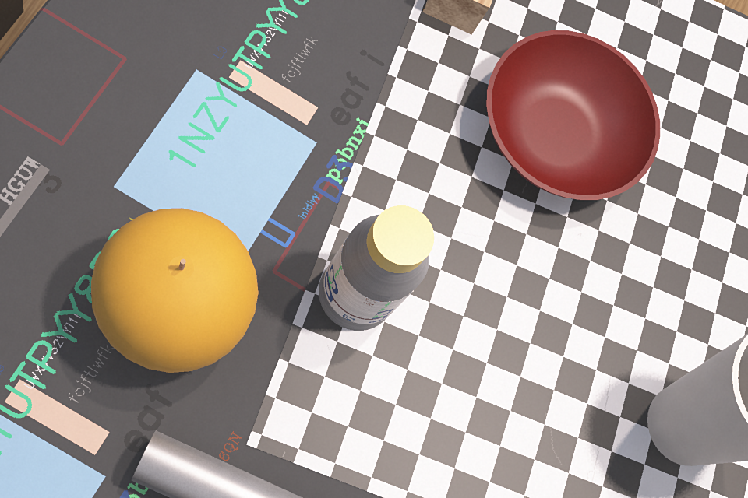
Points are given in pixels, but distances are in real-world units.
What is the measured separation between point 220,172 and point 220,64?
6.6 centimetres

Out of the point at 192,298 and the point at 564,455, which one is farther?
the point at 564,455

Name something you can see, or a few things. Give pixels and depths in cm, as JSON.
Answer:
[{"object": "bowl", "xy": [573, 115], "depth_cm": 70.3}]

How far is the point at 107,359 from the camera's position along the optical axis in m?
0.59

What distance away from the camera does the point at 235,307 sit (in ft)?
1.82

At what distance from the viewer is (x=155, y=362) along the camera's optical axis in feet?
1.82

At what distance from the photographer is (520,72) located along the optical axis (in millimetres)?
691

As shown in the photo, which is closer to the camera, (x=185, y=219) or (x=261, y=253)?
(x=185, y=219)

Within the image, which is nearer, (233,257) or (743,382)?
(233,257)

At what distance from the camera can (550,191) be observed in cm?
65.1

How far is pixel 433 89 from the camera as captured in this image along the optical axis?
0.69 meters

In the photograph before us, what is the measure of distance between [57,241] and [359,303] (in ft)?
0.54

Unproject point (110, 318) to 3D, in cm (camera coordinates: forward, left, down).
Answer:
(54.7, 12.5, 3.3)

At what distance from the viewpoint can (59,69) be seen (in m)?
0.64

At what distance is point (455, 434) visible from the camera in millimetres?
626

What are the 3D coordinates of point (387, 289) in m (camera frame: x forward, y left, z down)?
(0.564, -0.007, 0.020)

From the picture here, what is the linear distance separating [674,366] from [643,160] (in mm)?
121

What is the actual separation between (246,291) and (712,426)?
24.3cm
